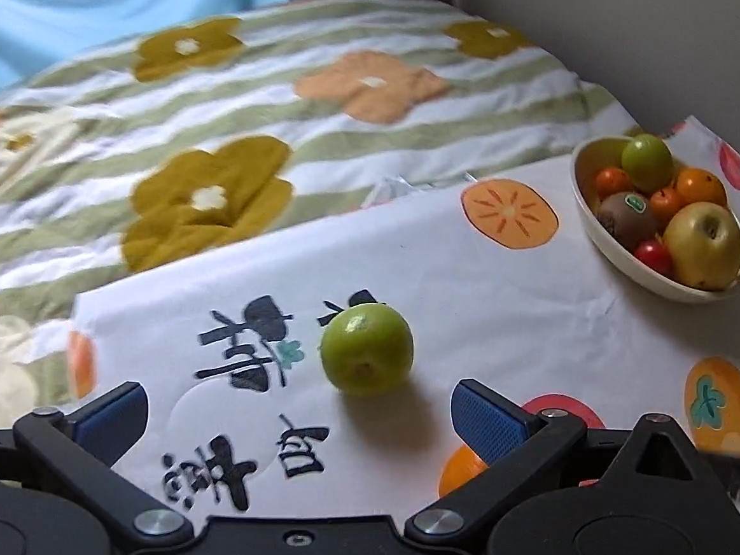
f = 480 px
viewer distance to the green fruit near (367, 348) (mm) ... 242
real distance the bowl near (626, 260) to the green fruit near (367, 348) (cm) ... 20.8
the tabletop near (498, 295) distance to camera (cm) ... 30.5
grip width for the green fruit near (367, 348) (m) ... 0.052
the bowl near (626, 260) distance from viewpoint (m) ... 0.281
